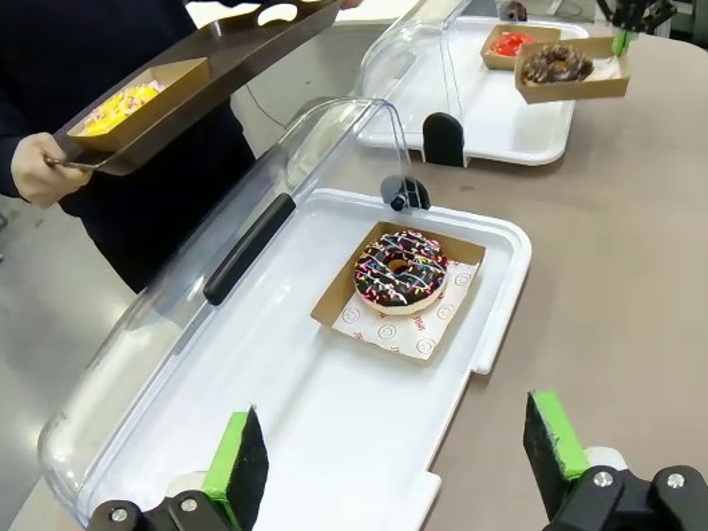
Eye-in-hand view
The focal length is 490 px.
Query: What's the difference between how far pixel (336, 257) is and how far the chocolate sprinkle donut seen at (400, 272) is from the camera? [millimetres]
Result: 72 mm
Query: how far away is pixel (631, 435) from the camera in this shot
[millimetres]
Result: 349 mm
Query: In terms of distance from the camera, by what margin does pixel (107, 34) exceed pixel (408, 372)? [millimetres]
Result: 88 mm
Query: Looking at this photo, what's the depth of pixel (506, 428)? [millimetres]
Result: 385 mm
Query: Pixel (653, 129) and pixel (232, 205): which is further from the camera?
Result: Pixel (653, 129)
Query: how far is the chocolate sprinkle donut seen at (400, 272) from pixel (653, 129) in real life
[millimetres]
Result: 455 mm
